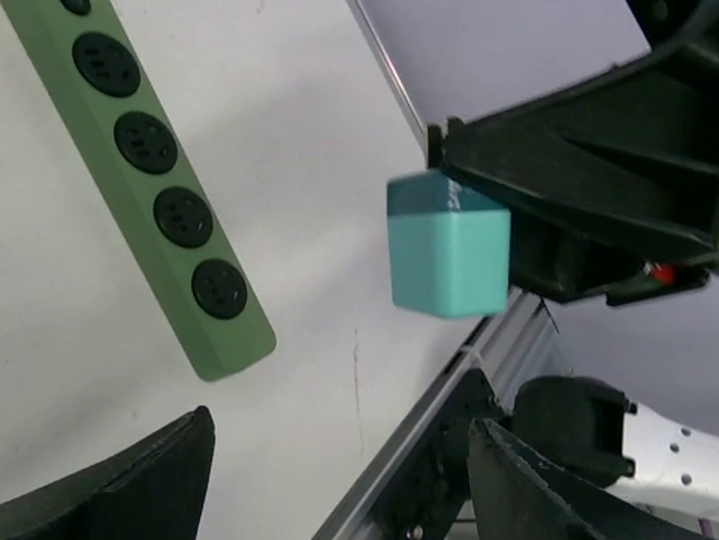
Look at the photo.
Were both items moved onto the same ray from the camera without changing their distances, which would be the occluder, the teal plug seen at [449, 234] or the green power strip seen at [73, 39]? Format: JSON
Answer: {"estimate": "the teal plug"}
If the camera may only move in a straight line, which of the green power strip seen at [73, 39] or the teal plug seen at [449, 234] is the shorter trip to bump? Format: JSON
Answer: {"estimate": "the teal plug"}
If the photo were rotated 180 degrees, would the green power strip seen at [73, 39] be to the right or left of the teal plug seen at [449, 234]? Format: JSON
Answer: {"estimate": "right"}
